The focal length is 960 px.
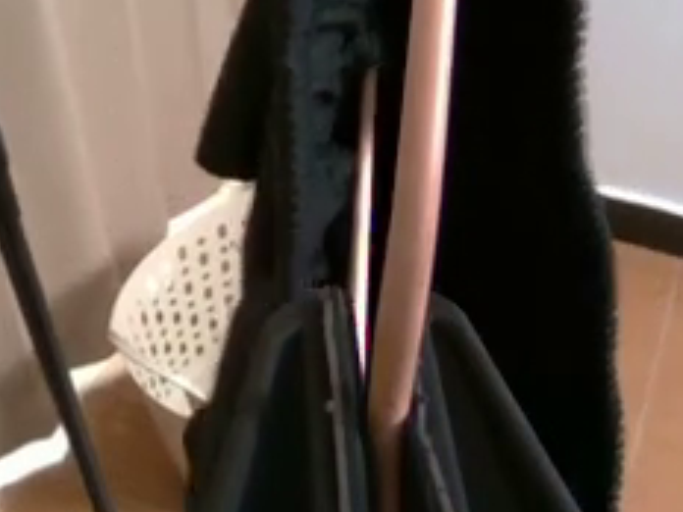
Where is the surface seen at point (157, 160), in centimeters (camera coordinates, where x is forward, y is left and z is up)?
(149.2, 28.0, 14.4)

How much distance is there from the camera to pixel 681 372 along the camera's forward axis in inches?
59.09

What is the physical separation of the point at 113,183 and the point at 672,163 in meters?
0.87

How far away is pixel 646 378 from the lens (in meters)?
1.49

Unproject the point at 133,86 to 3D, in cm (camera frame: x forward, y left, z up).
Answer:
(135.6, 28.6, 23.2)

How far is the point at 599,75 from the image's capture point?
1548 millimetres

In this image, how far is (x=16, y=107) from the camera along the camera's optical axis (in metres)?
1.11

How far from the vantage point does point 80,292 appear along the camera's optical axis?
1391 millimetres

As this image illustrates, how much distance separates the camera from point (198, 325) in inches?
55.88

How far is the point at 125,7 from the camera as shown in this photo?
4.181 ft

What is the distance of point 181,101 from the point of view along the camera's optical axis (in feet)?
4.96

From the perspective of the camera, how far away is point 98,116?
128.9 centimetres

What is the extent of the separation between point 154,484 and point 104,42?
60.7cm

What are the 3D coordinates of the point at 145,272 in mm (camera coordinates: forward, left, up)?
(1281, 259, -22)

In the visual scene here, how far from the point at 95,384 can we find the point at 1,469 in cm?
20.9
